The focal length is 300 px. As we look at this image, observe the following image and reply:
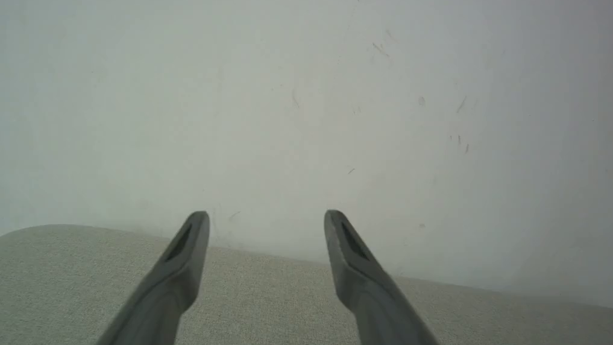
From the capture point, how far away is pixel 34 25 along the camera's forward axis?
443mm

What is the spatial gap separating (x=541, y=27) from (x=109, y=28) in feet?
2.184

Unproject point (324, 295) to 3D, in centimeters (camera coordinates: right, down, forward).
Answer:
(1.9, 13.5, 32.8)

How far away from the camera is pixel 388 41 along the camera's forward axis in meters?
0.462

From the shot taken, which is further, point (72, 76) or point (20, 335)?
point (72, 76)

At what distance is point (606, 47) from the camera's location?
46.9 centimetres

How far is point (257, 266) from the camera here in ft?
1.197

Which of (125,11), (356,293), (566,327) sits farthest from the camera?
(125,11)

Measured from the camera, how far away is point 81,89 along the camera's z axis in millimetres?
480

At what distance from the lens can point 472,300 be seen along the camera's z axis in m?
0.362

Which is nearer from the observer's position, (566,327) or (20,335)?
(20,335)

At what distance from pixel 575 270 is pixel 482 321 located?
0.435m

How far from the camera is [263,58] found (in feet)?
1.533

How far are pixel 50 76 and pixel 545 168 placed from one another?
0.871 meters

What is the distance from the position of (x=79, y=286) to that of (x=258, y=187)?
308 millimetres

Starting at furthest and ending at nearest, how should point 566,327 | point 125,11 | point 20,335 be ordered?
point 125,11
point 566,327
point 20,335

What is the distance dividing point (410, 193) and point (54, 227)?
1.894ft

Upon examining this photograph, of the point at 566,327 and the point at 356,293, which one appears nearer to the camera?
the point at 356,293

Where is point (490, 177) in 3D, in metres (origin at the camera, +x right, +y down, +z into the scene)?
(0.315, 0.009, 0.536)

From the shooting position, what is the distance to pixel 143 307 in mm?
62

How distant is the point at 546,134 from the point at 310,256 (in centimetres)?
45.5

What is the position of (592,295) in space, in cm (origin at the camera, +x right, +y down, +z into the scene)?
(57.9, 24.9, 62.2)

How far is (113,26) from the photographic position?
1.466 ft
